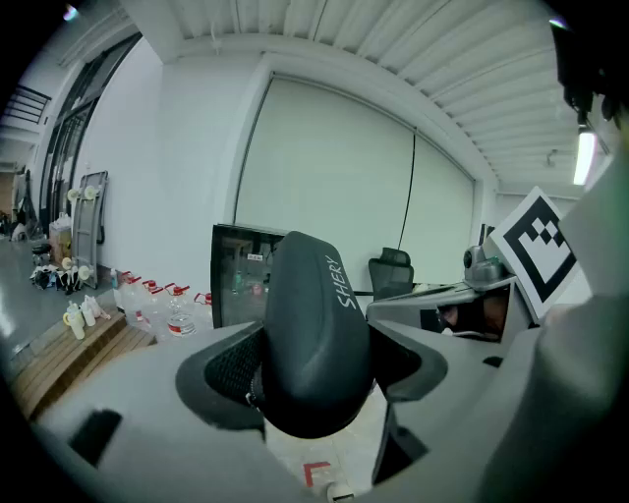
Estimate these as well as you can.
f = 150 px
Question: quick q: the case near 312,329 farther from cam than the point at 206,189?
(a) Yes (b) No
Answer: b

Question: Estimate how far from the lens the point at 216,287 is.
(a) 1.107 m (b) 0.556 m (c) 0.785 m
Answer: b

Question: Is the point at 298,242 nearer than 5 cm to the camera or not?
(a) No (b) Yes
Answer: a

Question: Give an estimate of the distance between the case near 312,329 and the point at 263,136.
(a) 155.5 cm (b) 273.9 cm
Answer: a

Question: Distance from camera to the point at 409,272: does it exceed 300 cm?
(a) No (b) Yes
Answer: a

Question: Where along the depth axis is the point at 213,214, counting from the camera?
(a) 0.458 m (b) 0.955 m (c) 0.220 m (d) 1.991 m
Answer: b

